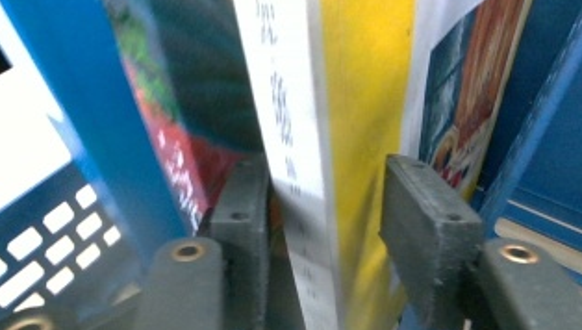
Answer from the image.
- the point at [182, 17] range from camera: 3.0 inches
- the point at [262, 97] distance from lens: 2.9 inches
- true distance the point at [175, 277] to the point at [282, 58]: 1.5 inches
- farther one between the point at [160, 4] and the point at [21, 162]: the point at [21, 162]
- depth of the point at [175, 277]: 2.4 inches
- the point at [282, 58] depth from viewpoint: 2.5 inches
